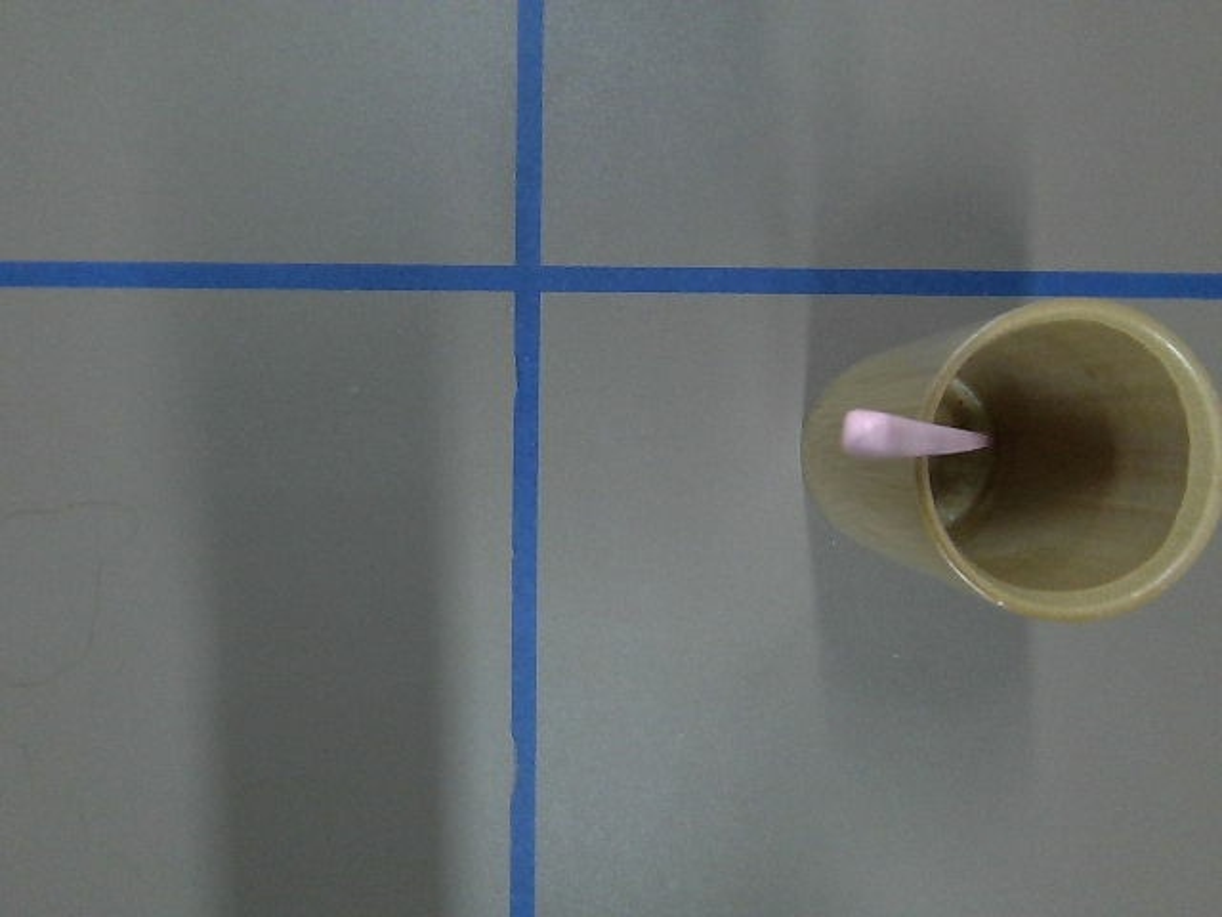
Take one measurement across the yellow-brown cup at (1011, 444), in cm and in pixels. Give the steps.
Physical span ≈ 7.6 cm
Edge pixels: (1011, 310), (1011, 610)
Span in the image = 610 - 310 = 300 px
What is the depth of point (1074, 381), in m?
0.271
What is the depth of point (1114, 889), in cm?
35.8
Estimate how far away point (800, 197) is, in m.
0.345
